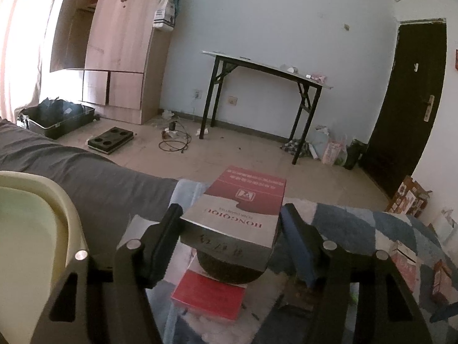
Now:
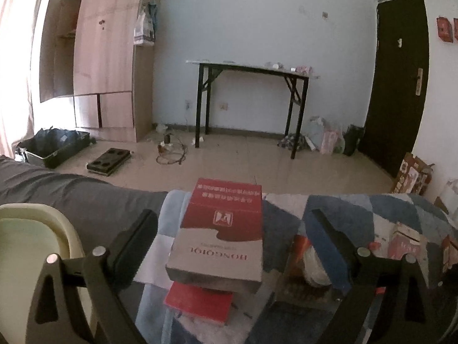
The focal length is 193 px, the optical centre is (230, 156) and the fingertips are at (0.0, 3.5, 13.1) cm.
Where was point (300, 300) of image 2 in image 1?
[307, 304]
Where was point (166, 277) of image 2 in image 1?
[173, 270]
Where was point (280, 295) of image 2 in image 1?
[290, 298]
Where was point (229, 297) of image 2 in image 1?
[241, 292]
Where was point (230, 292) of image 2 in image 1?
[242, 287]
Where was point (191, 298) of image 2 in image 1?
[200, 292]
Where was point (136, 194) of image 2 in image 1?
[144, 178]
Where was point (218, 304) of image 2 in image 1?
[229, 299]
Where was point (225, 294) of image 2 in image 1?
[236, 289]
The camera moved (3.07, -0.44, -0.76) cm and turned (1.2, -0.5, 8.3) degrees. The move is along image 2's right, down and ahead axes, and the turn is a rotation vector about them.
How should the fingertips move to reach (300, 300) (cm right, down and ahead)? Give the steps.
Same point in image 1: (307, 304)
Lens distortion: too large to triangulate
Depth by eye ≈ 15.0 cm
Right of the camera ≈ 7.3 cm
Down from the camera ≈ 15.2 cm
From the fingertips = (right, down, depth) - fingertips = (7.3, 15.2, 15.0) - (0.0, 3.5, 13.1) = (7.3, 11.7, 1.9) cm
Would the fingertips close on that exact spot? no
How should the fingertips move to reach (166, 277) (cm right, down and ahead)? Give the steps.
Same point in image 1: (173, 270)
Lens distortion: too large to triangulate
Depth by eye ≈ 17.2 cm
Right of the camera ≈ -7.1 cm
Down from the camera ≈ 13.3 cm
From the fingertips = (right, down, depth) - fingertips = (-7.1, 13.3, 17.2) - (0.0, 3.5, 13.1) = (-7.1, 9.8, 4.1) cm
Would the fingertips close on that exact spot? no
